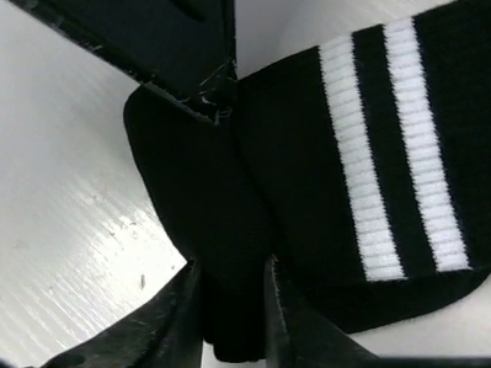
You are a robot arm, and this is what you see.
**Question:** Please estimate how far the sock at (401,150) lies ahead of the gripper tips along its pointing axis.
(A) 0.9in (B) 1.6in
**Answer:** (A) 0.9in

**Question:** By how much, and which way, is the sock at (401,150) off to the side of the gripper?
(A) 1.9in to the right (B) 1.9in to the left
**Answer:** (A) 1.9in to the right

